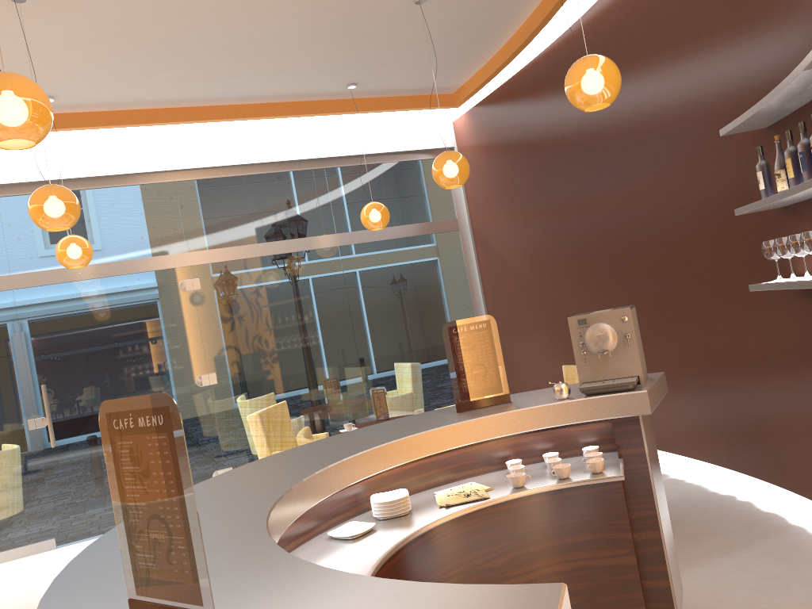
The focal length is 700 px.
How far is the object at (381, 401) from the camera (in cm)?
617.1
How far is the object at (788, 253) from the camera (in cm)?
361.2
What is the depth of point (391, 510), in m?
2.743
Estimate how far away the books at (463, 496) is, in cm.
280.5
